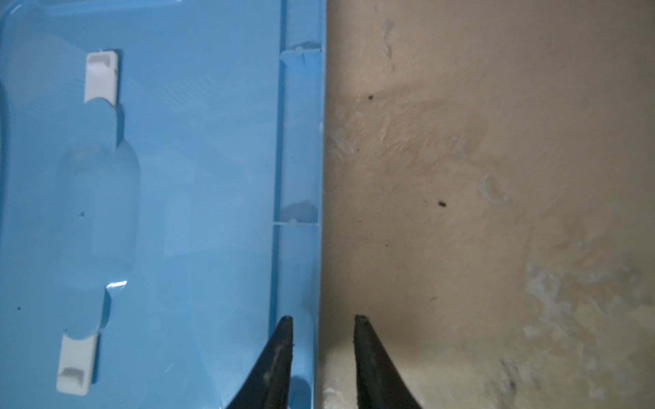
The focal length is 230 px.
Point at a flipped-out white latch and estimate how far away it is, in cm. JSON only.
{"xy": [101, 82], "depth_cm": 12.4}
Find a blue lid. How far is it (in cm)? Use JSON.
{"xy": [162, 193], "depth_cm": 11.6}
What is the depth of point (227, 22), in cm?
11.4
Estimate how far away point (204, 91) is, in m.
0.11
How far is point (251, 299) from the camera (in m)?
0.11
